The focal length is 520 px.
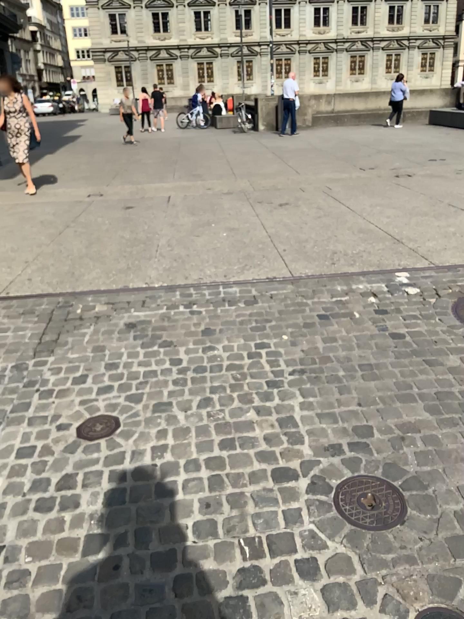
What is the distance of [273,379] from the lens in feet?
8.69

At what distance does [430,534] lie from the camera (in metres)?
1.76

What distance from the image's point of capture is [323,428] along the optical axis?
7.47ft

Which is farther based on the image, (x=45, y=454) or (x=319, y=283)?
(x=319, y=283)

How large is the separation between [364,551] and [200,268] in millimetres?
2922

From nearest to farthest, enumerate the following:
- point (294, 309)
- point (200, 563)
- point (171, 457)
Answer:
point (200, 563) → point (171, 457) → point (294, 309)

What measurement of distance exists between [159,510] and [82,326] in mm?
1681

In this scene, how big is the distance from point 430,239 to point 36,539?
3.91 meters

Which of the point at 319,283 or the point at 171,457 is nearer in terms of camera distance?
the point at 171,457

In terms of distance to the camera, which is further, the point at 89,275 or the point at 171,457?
the point at 89,275

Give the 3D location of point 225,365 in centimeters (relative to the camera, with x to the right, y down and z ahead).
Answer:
(-3, 34, 281)

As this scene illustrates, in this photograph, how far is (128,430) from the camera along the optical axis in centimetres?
234

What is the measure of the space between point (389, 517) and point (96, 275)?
3.08 m

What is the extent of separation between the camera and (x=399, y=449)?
2.13 m

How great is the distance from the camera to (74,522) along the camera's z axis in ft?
6.15

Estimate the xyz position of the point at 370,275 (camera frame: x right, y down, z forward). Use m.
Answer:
(1.05, -0.20, 3.94)

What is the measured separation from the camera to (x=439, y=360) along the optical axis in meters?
2.73

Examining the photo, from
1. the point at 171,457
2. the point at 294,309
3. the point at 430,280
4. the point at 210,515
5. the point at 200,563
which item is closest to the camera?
the point at 200,563

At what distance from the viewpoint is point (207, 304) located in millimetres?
3539

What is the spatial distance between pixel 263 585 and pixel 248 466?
52cm

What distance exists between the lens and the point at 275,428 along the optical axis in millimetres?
2293

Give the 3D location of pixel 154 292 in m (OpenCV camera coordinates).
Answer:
(-0.56, -0.07, 3.79)

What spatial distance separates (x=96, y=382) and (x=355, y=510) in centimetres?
147
